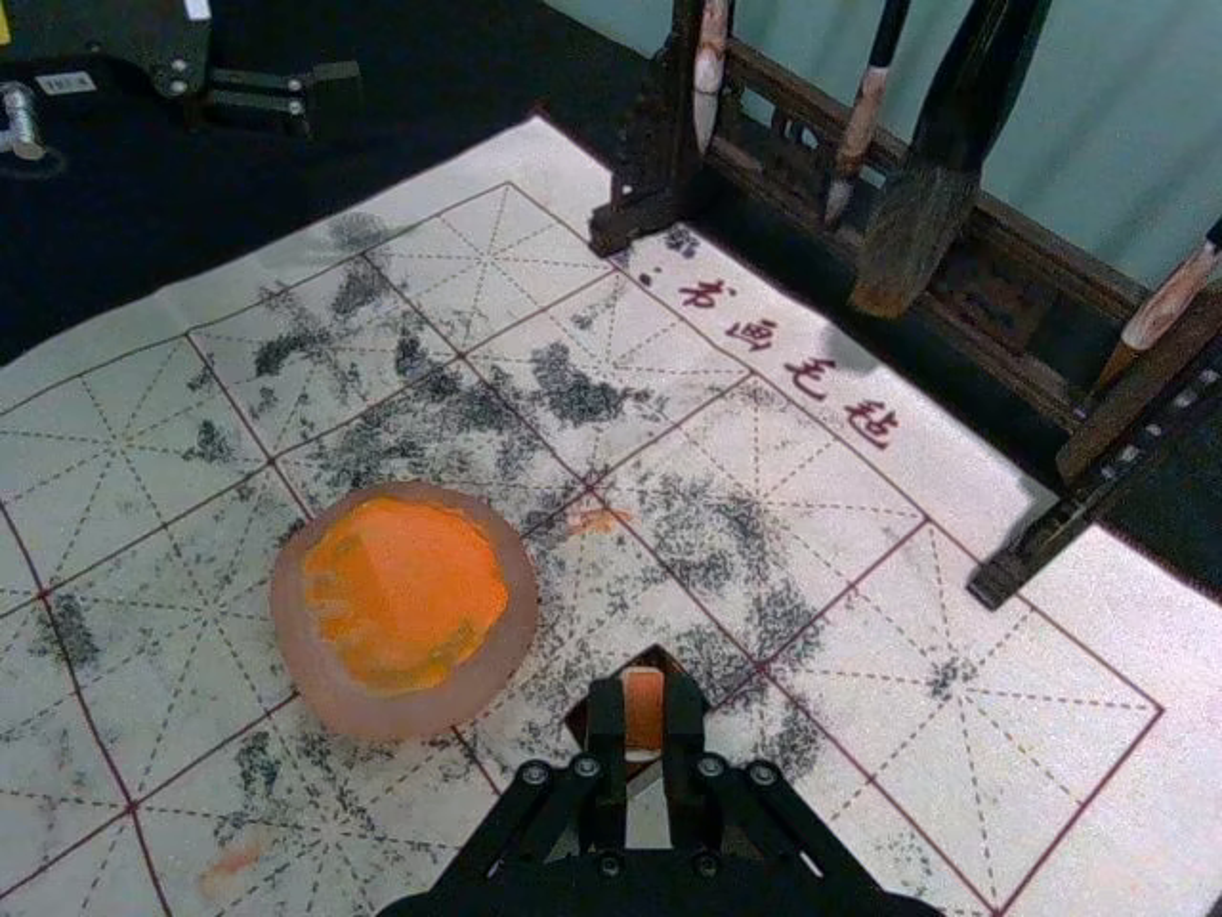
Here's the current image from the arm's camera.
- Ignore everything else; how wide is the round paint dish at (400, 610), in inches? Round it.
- Best guess: 4 inches.
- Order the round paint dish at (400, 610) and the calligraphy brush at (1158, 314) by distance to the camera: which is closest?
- The calligraphy brush, it seems.
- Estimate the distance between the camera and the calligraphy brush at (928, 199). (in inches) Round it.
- The depth is 10 inches.
